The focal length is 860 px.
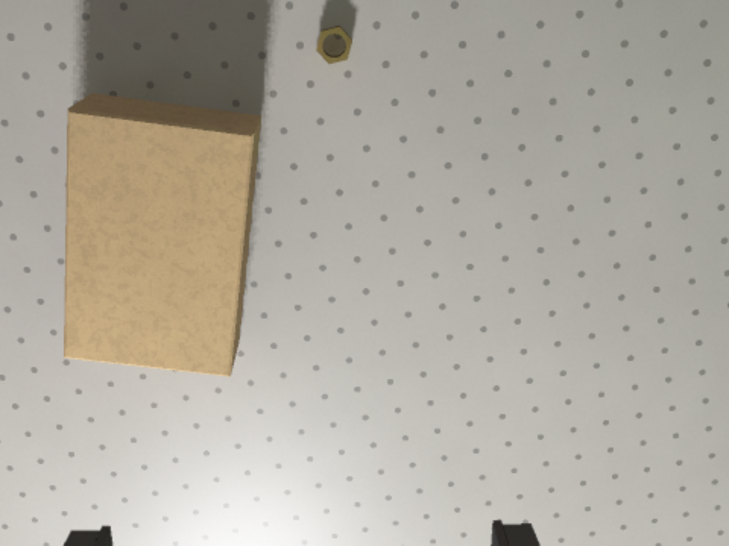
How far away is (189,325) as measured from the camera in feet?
0.849

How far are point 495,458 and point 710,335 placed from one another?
0.280 feet

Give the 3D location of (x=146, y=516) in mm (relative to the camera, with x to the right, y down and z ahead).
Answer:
(-81, 90, 316)

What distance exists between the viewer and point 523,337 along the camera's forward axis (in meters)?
0.293

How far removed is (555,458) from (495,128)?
0.407 ft

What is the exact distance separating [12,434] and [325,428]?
0.111m

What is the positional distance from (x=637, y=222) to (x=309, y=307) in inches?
4.35

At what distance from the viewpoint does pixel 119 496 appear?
31.2 cm

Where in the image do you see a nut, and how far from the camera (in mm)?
(330,56), 252 mm

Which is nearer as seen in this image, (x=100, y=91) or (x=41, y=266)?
(x=100, y=91)

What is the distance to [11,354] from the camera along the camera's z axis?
29.0 cm

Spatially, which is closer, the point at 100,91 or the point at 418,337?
the point at 100,91

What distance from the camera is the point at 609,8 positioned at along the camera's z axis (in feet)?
0.831

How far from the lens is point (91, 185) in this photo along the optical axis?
0.793ft

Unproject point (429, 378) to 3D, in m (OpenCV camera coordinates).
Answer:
(0.022, 0.037, 0.297)

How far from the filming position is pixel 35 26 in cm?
25.1

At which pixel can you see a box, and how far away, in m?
[157,232], 0.248 m

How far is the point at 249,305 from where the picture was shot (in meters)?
0.286
